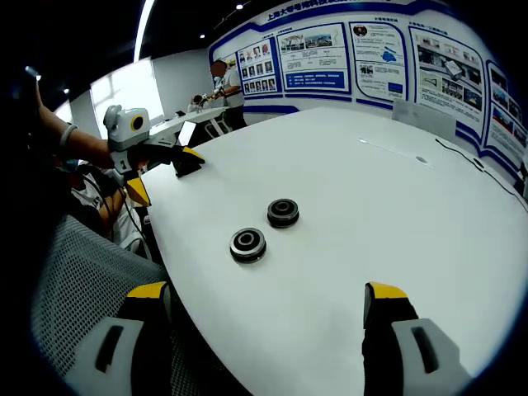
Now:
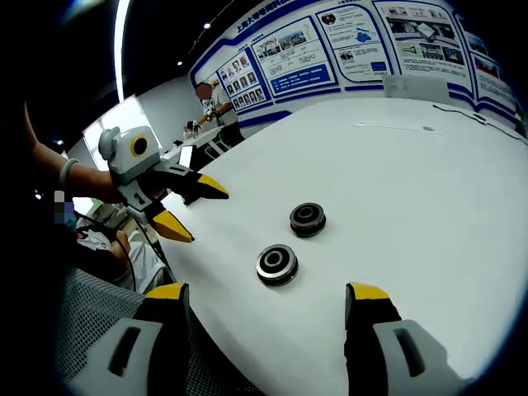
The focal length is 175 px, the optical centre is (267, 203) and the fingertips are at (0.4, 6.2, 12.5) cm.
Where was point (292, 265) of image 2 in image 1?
[260, 248]
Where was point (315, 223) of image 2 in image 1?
[288, 217]
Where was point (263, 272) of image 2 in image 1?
[235, 248]
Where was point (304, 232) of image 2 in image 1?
[277, 223]
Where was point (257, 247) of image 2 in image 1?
[234, 227]
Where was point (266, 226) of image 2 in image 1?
[245, 211]
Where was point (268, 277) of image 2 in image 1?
[238, 253]
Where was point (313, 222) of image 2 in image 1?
[286, 216]
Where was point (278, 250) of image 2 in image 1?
[251, 233]
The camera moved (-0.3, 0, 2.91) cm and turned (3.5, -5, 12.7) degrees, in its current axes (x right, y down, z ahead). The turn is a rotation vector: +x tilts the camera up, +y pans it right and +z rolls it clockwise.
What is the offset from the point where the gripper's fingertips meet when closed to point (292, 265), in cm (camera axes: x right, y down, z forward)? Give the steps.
Same point in image 1: (260, 248)
Lens distortion: small
Without the rotation = (260, 248) rotated by (-3.5, 5, -12.7) degrees = (287, 258)
Shift in y = 258 - 265 = -7 px, too small to triangulate
Depth ≈ 15.8 cm
Right of the camera ≈ 2.4 cm
Down from the camera ≈ 5.9 cm
From the fingertips = (right, down, depth) - fingertips = (2.4, 5.9, 15.8) - (0.4, 6.2, 12.5) = (2.0, -0.3, 3.3) cm
Would closing now pinch that exact spot? no
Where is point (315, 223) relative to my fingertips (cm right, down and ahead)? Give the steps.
Same point in image 1: (288, 217)
Lens distortion: small
Without the rotation = (288, 217) rotated by (-3.5, 5, -12.7) degrees = (308, 221)
Shift in x = 308 - 315 = -7 px, too small to triangulate
Depth ≈ 18.9 cm
Right of the camera ≈ 5.4 cm
Down from the camera ≈ 2.2 cm
From the fingertips = (right, down, depth) - fingertips = (5.4, 2.2, 18.9) - (0.4, 6.2, 12.5) = (5.0, -4.0, 6.4) cm
Would closing now pinch that exact spot? no
